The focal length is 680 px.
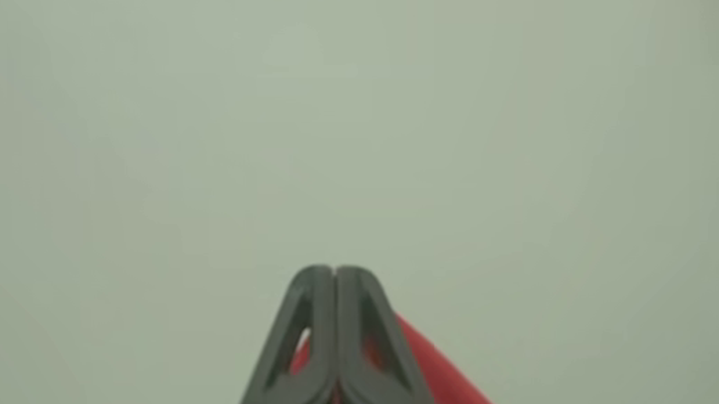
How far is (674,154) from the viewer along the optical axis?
1030 mm

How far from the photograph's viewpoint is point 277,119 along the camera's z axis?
850 millimetres

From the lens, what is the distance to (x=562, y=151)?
0.968 meters

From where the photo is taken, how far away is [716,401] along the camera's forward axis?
0.948 meters

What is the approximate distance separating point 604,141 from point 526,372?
364 mm

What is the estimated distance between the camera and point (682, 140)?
3.418ft

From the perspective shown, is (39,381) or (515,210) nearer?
(39,381)

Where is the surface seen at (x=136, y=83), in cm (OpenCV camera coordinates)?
(-26.5, -14.0, 80.4)

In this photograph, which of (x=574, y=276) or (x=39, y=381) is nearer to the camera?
(x=39, y=381)

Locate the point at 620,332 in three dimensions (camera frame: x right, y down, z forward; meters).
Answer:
(0.356, 0.180, 0.924)

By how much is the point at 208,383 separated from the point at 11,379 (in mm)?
199

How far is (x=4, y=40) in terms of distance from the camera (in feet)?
2.516

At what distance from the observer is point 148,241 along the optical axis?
755 mm

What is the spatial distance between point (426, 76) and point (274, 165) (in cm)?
25.1

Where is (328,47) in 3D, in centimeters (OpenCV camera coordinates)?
(-4.1, -20.1, 89.6)

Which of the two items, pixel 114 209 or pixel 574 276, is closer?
pixel 114 209

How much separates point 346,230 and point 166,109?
25.9 centimetres

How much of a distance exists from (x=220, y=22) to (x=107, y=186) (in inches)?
10.08

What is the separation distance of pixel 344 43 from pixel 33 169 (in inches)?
16.33

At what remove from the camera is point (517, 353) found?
867 millimetres

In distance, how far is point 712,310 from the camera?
38.68 inches
